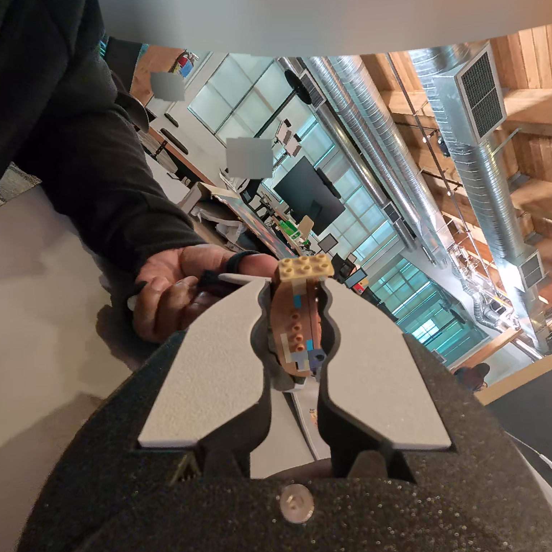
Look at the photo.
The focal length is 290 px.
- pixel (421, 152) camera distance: 506 centimeters.
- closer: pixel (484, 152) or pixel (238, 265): Pixel (238, 265).
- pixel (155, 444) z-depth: 6 centimeters.
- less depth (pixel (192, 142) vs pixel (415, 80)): Pixel (192, 142).
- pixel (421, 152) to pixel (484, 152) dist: 243 centimeters.
